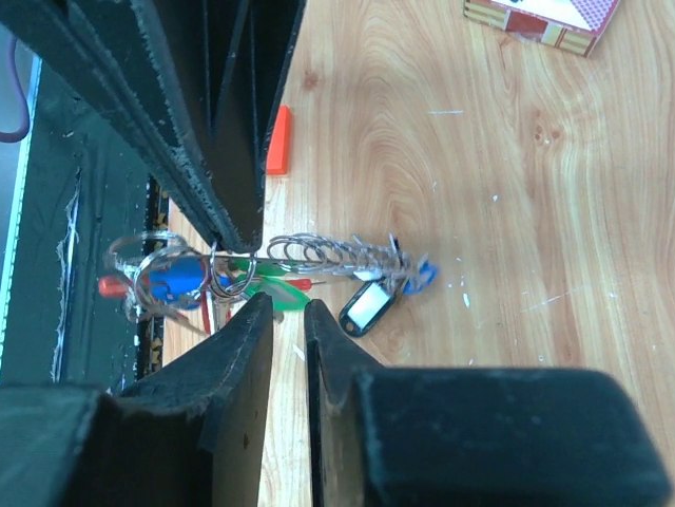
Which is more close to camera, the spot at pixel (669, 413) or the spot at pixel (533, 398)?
the spot at pixel (533, 398)
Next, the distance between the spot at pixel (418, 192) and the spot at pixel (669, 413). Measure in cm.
~19.1 centimetres
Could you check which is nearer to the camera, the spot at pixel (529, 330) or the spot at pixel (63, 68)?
the spot at pixel (63, 68)
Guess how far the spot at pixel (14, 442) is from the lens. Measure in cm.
~3.0 centimetres
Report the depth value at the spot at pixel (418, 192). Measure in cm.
~31.4 centimetres
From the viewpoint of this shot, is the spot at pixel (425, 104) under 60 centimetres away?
yep
